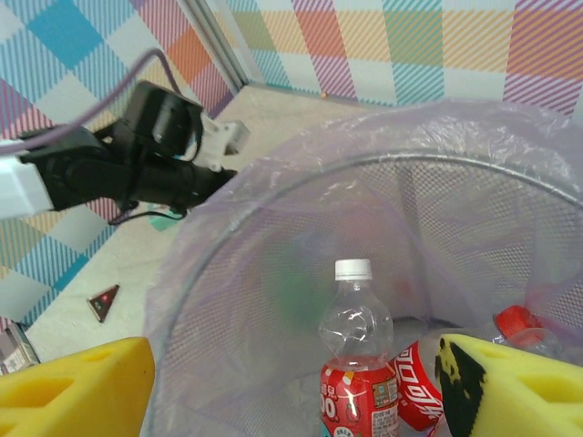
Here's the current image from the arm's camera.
Gripper aimed at the white cap seen at (353, 269), within 4.4cm?
A) Yes
B) No
B
how far till the fingertips are even with the white cap seen at (353, 269)
A) 38cm
B) 18cm
B
